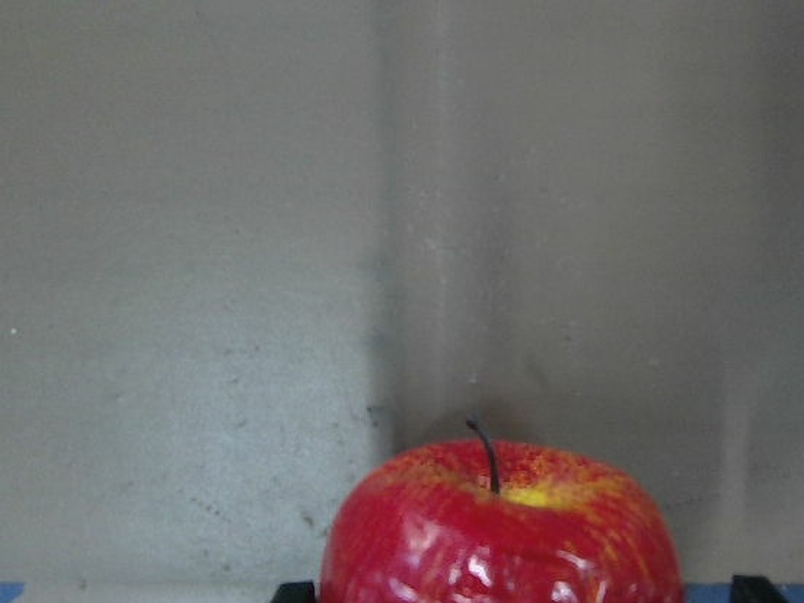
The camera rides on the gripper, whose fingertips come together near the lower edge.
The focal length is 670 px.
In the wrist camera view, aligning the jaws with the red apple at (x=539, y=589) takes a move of 0.1 cm right and 1.9 cm up.
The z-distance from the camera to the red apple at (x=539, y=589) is 12.1 cm.
